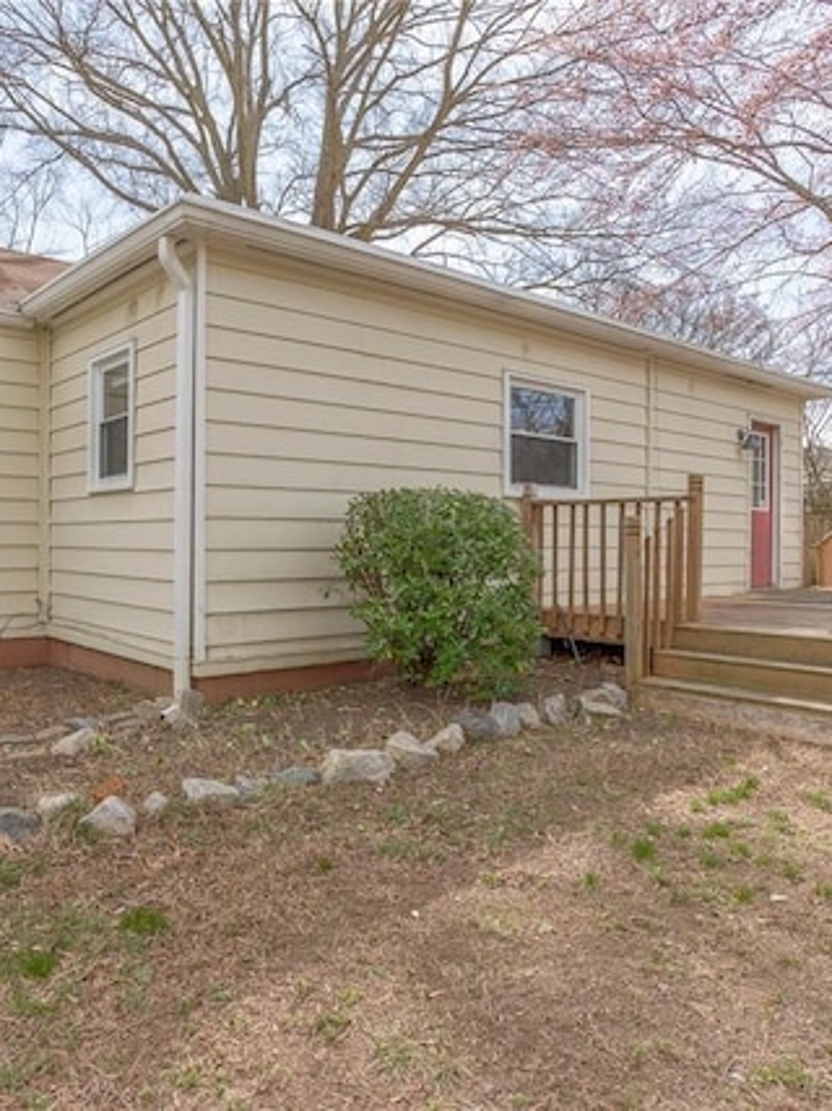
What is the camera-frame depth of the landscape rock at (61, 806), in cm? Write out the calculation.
Edges: (34, 813), (80, 793)
Actual size across the view: about 20.5 cm
Apparent size = sqrt((80 - 34)^2 + (813 - 793)^2) = 50 px
Focal length: about 820 px
Depth = focal length * actual size / apparent size = 820 * 20.5 / 50 = 336.2 cm
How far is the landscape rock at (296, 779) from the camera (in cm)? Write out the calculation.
Edges: (271, 781), (320, 774)
Actual size across the view: about 22.8 cm
Apparent size = sqrt((320 - 271)^2 + (781 - 774)^2) = 49 px
Depth = focal length * actual size / apparent size = 820 * 22.8 / 49 = 381.6 cm
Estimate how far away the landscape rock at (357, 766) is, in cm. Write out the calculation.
Edges: (320, 767), (396, 765)
Actual size across the view: about 36.0 cm
Apparent size = sqrt((396 - 320)^2 + (767 - 765)^2) = 76 px
Depth = focal length * actual size / apparent size = 820 * 36.0 / 76 = 388.4 cm
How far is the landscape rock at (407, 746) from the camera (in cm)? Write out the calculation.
Edges: (391, 733), (433, 761)
Actual size across the view: about 25.2 cm
Apparent size = sqrt((433 - 391)^2 + (761 - 733)^2) = 50 px
Depth = focal length * actual size / apparent size = 820 * 25.2 / 50 = 413.3 cm
